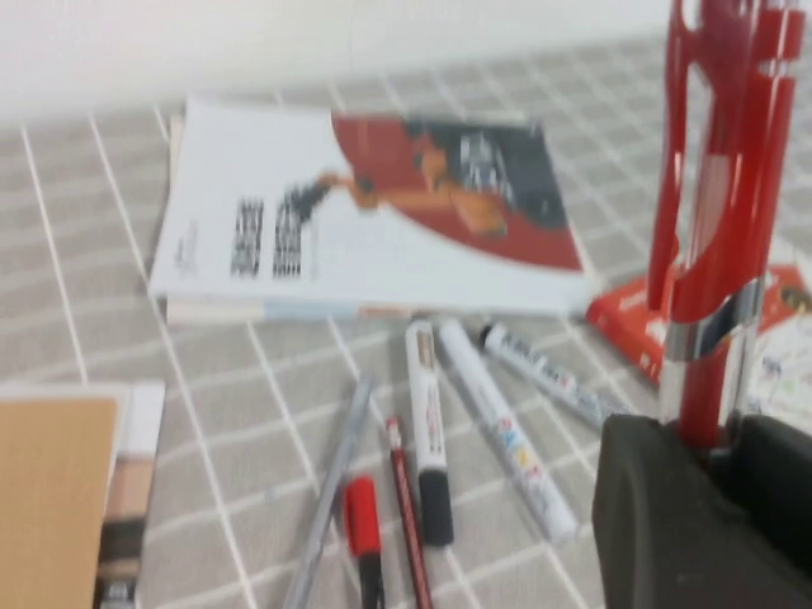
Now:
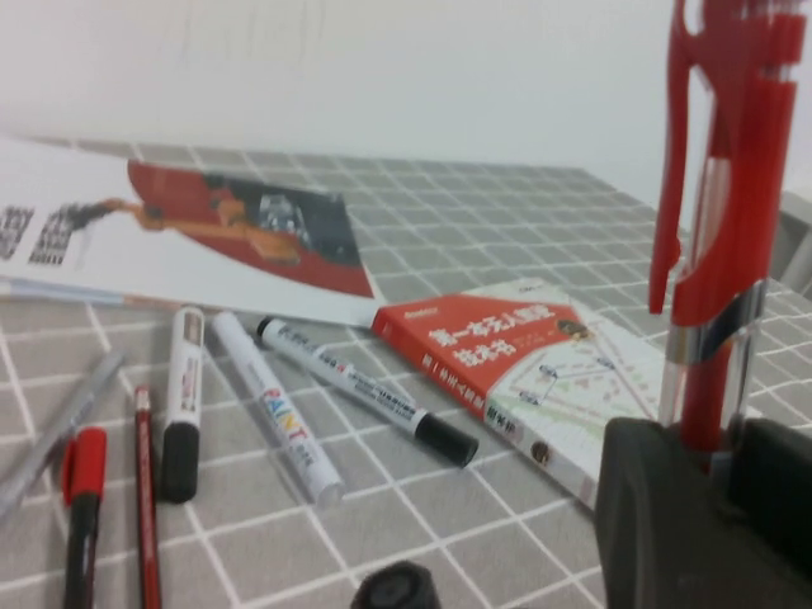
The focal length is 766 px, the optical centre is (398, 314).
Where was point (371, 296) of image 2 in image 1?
[580, 268]
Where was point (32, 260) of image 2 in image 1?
[275, 273]
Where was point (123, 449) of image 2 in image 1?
[386, 489]
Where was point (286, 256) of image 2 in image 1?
[493, 225]
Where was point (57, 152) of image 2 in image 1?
[266, 115]
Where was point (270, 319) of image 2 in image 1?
[491, 324]
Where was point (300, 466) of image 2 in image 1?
[537, 505]
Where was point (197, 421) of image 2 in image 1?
[444, 462]
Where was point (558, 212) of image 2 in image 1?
hidden
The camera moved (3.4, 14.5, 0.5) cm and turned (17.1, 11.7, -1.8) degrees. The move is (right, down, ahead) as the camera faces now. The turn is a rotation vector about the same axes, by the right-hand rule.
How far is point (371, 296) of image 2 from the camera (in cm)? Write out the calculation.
In image 1: (580, 268)
Lens distortion: small
Without the rotation = (580, 268) rotated by (-17.1, -11.7, 1.8) degrees = (420, 502)
Disparity in y = 502 - 296 = 206 px
Pixels from centre = 502 - 314 = 188 px
Depth = (focal length * move down - pixels from centre * move ahead) / disparity = (766 * 14.5 - 188 * 0.5) / 206 = (11107 - 94) / 206 = 11013 / 206 = 53.5 cm
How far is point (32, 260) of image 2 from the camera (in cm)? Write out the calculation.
In image 1: (275, 273)
Lens distortion: small
Without the rotation = (275, 273) rotated by (-17.1, -11.7, 1.8) degrees = (97, 504)
Disparity in y = 504 - 260 = 244 px
Pixels from centre = 504 - 314 = 190 px
Depth = (focal length * move down - pixels from centre * move ahead) / disparity = (766 * 14.5 - 190 * 0.5) / 244 = (11107 - 95) / 244 = 11012 / 244 = 45.1 cm
